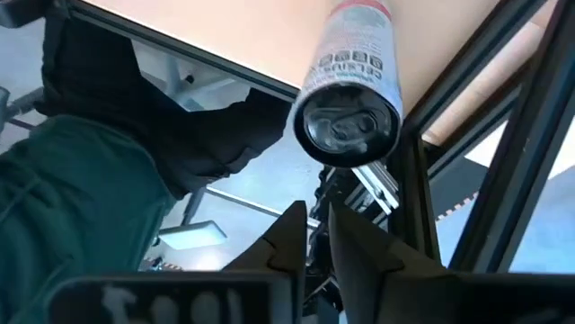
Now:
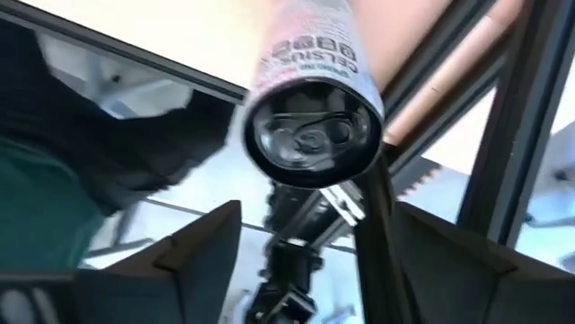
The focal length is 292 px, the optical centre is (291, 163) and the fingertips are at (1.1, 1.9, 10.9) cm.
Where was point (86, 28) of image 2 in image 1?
[167, 36]
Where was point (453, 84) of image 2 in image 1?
[496, 88]
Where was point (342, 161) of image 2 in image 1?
[368, 147]
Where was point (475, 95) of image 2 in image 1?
[514, 102]
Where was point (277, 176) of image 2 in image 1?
[318, 158]
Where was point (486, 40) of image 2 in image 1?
[529, 46]
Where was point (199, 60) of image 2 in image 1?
[259, 64]
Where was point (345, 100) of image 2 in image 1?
[370, 100]
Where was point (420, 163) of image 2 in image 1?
[462, 163]
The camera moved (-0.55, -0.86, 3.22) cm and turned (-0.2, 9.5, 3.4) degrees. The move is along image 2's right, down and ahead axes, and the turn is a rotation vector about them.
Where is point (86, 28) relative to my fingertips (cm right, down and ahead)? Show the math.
Same point in image 1: (167, 36)
Lens distortion: small, but the point shifts too little to triangulate reliably
Depth ≈ 24.0 cm
Right of the camera ≈ -17.1 cm
Down from the camera ≈ -11.3 cm
From the fingertips = (right, down, depth) - fingertips = (-17.1, -11.3, 24.0) - (1.1, 1.9, 10.9) = (-18.2, -13.2, 13.1) cm
Would the fingertips close on that exact spot? no
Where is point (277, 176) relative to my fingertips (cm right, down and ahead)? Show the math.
Same point in image 1: (318, 158)
Lens distortion: small
With the camera's turn undone = (318, 158) rotated by (0.2, -9.5, -3.4) degrees = (269, 157)
Parallax in y = 157 - 176 = -19 px
Pixels from centre = 157 - 163 = -6 px
Depth = (focal length × move down - pixels from centre × move ahead) / parallax = (292 × (-0.86) - (-6) × 3.22) / (-19) = (-251.12 - (-19.32)) / (-19) = -231.8 / (-19) = 12.2 cm
Right of the camera = (x - centre x) × depth / focal length = (277 - 291) × 12.2 / 292 = -0.6 cm
Down from the camera = (y - centre y) × depth / focal length = (176 - 163) × 12.2 / 292 = 0.5 cm
From the fingertips = (right, down, depth) - fingertips = (-0.6, 0.5, 12.2) - (1.1, 1.9, 10.9) = (-1.7, -1.4, 1.3) cm
Would the fingertips close on that exact spot? no
